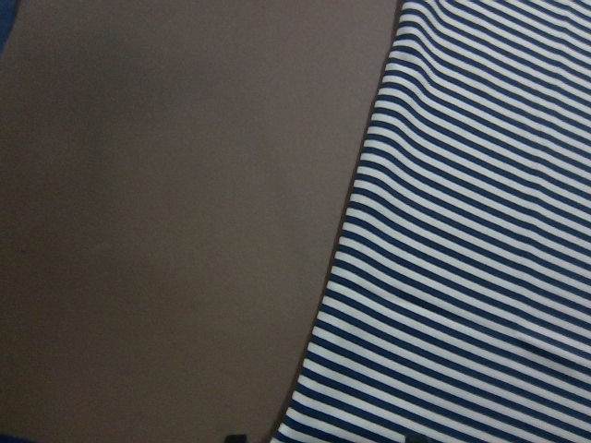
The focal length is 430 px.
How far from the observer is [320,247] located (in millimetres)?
179

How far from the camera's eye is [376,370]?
0.562 ft

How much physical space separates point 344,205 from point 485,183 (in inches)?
2.56

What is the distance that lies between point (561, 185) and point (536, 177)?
13 mm

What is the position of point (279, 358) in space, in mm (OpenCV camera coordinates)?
(-7, 53, 169)

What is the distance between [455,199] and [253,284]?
0.10 metres

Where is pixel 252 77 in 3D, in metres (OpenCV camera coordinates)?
(-0.019, -0.063, 0.186)

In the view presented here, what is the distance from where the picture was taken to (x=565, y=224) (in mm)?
193

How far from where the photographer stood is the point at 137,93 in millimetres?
179

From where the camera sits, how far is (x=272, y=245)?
17.6cm

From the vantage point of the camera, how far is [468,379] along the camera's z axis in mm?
175

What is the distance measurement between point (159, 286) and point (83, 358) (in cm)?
3.8

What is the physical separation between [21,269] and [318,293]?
11.5 cm

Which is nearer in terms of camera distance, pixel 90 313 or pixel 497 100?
pixel 90 313

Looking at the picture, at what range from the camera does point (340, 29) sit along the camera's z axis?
19.4cm

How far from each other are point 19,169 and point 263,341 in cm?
11.8

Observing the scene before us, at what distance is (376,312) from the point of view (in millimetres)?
175

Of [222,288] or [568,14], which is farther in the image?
[568,14]

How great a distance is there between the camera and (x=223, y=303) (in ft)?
0.56

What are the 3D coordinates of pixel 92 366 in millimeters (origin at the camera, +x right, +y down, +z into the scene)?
(-76, 53, 160)
